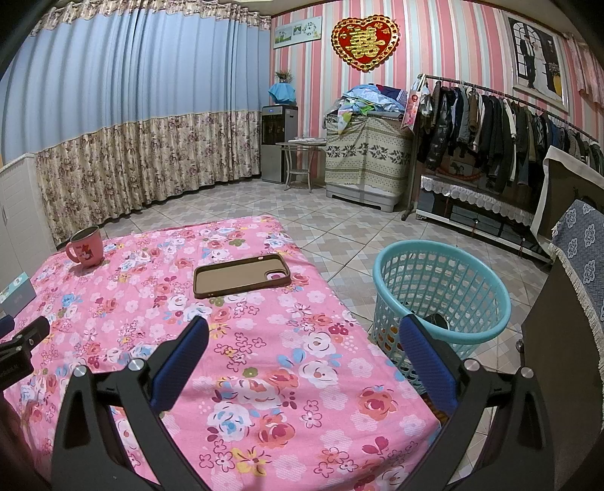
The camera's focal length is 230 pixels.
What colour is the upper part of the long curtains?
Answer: Light blue
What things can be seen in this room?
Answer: There is a floral cloth, a mug, a phone case, a plastic basket, curtains, a rack of clothes, a heart-shaped wall decoration and a framed picture.
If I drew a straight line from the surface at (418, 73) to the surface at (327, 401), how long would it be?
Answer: roughly 2.71 m
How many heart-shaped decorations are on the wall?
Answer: One
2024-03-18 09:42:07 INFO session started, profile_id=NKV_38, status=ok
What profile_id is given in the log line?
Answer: NKV_38
